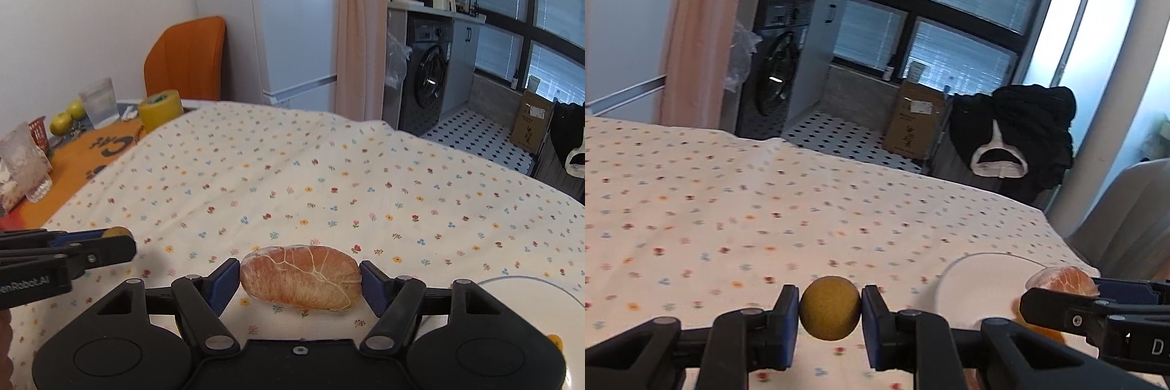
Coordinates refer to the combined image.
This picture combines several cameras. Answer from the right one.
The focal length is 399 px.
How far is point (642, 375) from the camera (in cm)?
6.6
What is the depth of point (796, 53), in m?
1.959
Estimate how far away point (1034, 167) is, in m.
1.105
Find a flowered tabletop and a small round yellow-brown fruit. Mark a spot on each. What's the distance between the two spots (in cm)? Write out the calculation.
Flowered tabletop: pixel (677, 218), depth ≈ 32.1 cm
Small round yellow-brown fruit: pixel (828, 316), depth ≈ 13.8 cm
Offset across the image ≈ 13.4 cm
Depth offset = 32.1 - 13.8 = 18.3 cm
Straight-line distance = √(offset across the image² + depth offset²) = √(13.4² + 18.3²) = 22.7 cm
